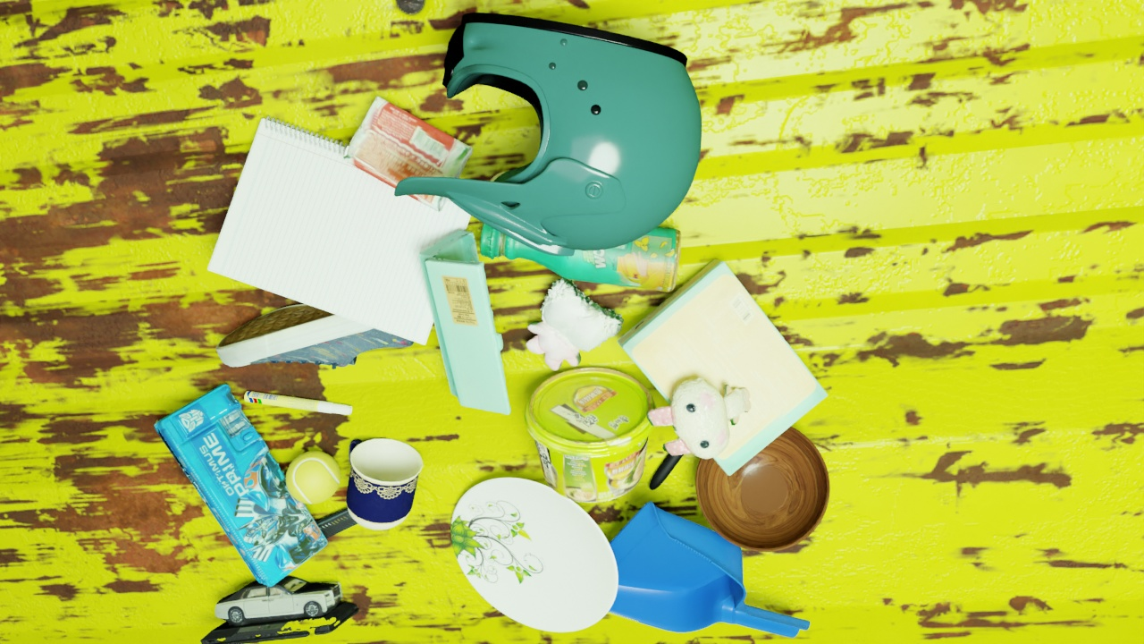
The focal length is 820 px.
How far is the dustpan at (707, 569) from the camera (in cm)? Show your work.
Endpoints: (612, 540), (806, 629)
Actual size ≈ 25.8 cm
Size in the image = √((806 − 612)² + (629 − 540)²) = 213 px
Depth = focal length × actual size / size in the image = 820 × 25.8 / 213 = 99.3 cm
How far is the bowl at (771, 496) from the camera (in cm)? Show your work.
Endpoints: (703, 515), (827, 469)
Actual size ≈ 15.3 cm
Size in the image = √((827 − 703)² + (515 − 469)²) = 132 px
Depth = focal length × actual size / size in the image = 820 × 15.3 / 132 = 95.0 cm
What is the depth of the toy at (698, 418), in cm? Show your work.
Endpoints: (648, 412), (747, 411)
Actual size ≈ 10.3 cm
Size in the image = √((747 − 648)² + (412 − 411)²) = 99 px
Depth = focal length × actual size / size in the image = 820 × 10.3 / 99 = 85.3 cm
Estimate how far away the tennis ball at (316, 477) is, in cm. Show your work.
Endpoints: (285, 476), (341, 476)
Actual size ≈ 7.0 cm
Size in the image = 341 − 285 = 56 px
Depth = focal length × actual size / size in the image = 820 × 7.0 / 56 = 102.5 cm
